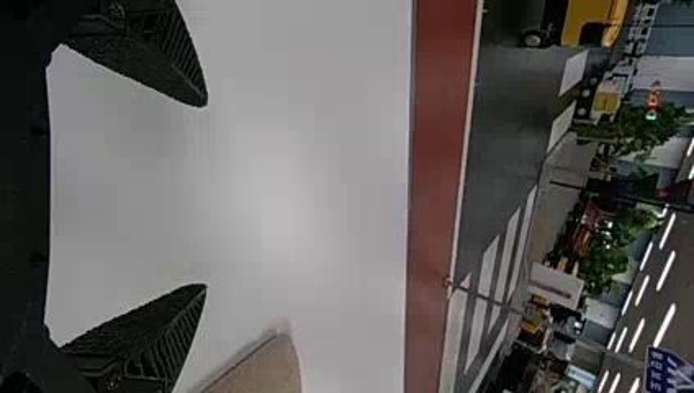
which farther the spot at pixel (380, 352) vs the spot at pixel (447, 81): the spot at pixel (447, 81)
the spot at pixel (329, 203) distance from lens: 0.41m
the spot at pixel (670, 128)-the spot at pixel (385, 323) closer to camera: the spot at pixel (385, 323)
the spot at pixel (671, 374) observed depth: 2.44m
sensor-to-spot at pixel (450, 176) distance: 2.96m
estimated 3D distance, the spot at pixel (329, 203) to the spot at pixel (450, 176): 2.70m
